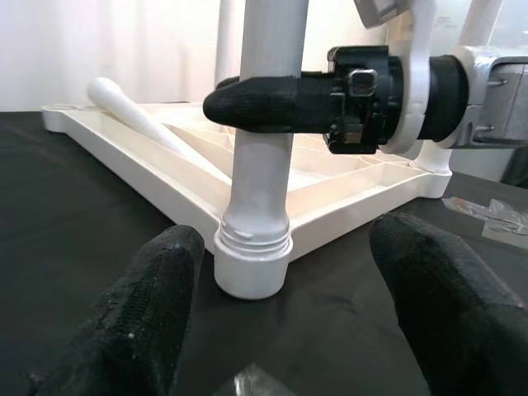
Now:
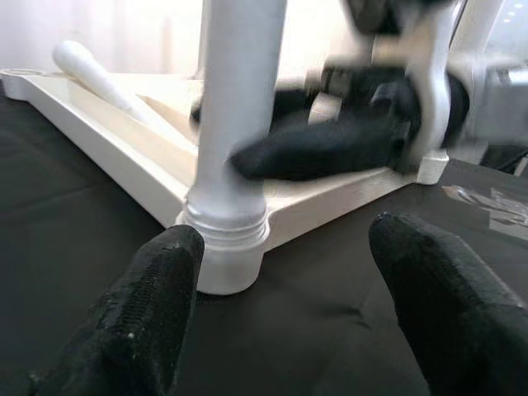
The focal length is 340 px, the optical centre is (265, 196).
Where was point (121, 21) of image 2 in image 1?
[145, 55]
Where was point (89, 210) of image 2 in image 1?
[123, 224]
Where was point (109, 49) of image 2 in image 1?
[133, 81]
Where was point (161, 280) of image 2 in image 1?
on the gripper
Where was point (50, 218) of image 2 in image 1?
[92, 230]
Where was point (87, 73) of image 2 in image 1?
[117, 106]
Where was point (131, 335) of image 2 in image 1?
on the gripper
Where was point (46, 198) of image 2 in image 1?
[87, 214]
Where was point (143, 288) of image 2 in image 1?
on the gripper
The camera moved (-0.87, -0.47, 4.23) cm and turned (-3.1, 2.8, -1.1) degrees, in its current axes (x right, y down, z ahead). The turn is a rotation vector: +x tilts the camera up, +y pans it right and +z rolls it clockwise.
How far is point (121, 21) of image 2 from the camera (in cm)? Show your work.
Match in image 1: (145, 55)
Lens distortion: small
Without the rotation = (145, 55) rotated by (3.1, -2.8, 1.1) degrees = (126, 27)
Shift in y = 27 − 21 = 6 px, too small to triangulate
Estimated depth ≈ 72.1 cm
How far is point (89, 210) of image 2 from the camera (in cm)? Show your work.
Match in image 1: (123, 224)
Lens distortion: small
Without the rotation = (123, 224) rotated by (3.1, -2.8, 1.1) degrees = (103, 203)
Shift in x = 103 − 89 = 14 px
Pixels from centre = 103 − 265 = -162 px
Depth = (focal length × move right − pixels from centre × move ahead) / shift = (340 × (-0.87) − (-162) × 4.23) / 14 = (-295.8 − (-685.26)) / 14 = 389.46 / 14 = 27.8 cm
